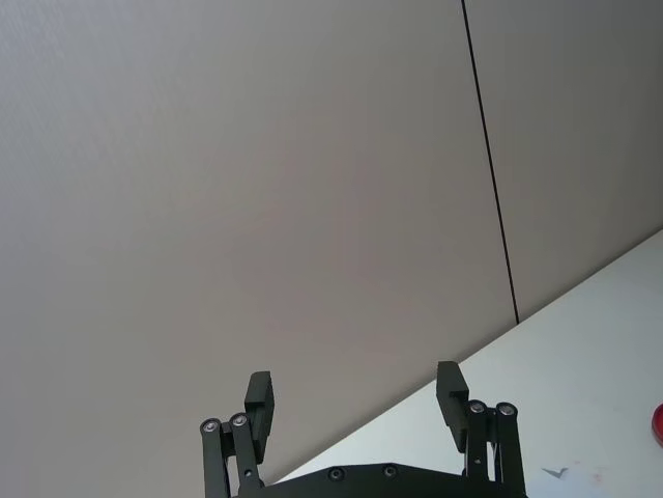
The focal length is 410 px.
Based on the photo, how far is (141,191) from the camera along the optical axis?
31.2 centimetres

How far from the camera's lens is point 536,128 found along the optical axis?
18.93 inches

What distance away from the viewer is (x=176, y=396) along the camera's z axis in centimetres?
34.5

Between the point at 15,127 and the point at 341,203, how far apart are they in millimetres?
253

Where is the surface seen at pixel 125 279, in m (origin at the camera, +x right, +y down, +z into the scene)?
(-0.161, 0.029, 0.316)

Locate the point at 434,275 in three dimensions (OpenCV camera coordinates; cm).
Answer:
(11.1, 3.6, 44.6)

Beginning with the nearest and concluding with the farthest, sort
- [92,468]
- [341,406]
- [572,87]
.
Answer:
[92,468] → [341,406] → [572,87]

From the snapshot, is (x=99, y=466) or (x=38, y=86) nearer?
(x=38, y=86)

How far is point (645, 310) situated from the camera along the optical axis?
46.8 centimetres

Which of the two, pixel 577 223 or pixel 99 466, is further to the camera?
pixel 577 223

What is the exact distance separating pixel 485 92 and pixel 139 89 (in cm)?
34.4

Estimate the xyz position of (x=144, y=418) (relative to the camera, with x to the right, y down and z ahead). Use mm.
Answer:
(-157, 146, 337)

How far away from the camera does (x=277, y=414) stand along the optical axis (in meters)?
0.386

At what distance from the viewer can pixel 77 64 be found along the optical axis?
0.931 ft

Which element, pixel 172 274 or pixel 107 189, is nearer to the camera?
pixel 107 189

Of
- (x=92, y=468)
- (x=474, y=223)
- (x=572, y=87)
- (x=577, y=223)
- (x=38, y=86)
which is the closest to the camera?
(x=38, y=86)

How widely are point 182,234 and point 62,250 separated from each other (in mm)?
84

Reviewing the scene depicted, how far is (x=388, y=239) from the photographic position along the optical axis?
415 mm

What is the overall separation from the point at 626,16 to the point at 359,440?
1.998 feet

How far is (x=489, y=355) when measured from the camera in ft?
1.520

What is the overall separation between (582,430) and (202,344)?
0.334 m

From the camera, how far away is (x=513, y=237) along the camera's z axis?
0.489m

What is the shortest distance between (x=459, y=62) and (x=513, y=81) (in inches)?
3.12
